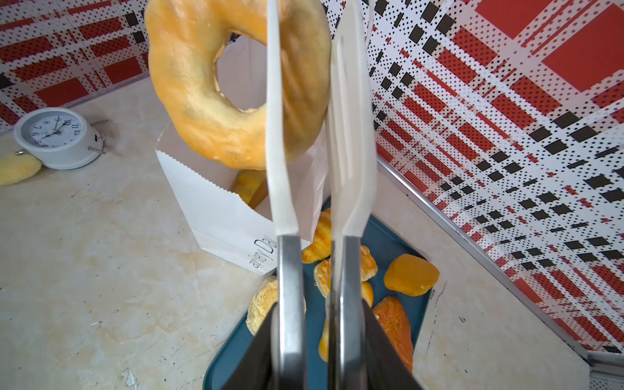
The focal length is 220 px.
how far away is point column 444, row 41 from the camera in this shot
36.2 cm
From the camera's point of view, is point column 210, row 65 or point column 500, row 206 farther away?
point column 500, row 206
Is point column 448, row 237 farther from the camera than point column 110, row 270, or is it the other way around?
point column 448, row 237
I want the depth gap: how far behind point column 64, row 313 is point column 542, row 170?
9.2 cm
So how far is point column 542, row 170 from point column 110, row 270?
72.2 cm
